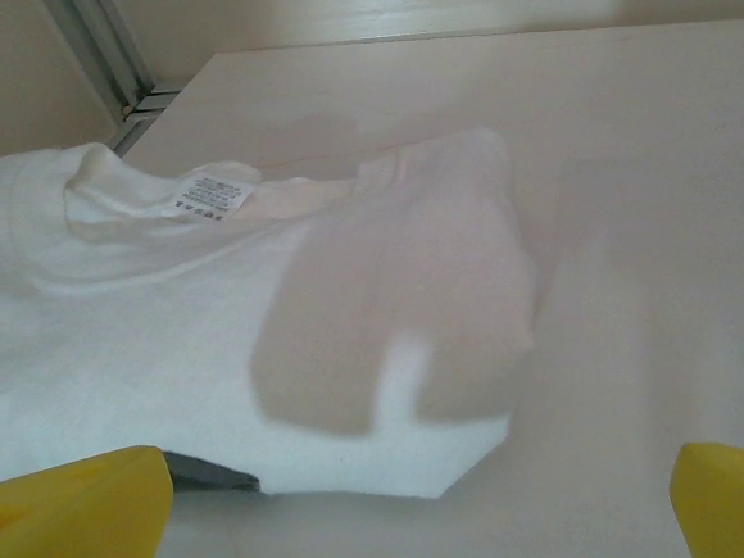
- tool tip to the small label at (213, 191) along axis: 15.6 cm.
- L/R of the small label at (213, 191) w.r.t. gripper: Left.
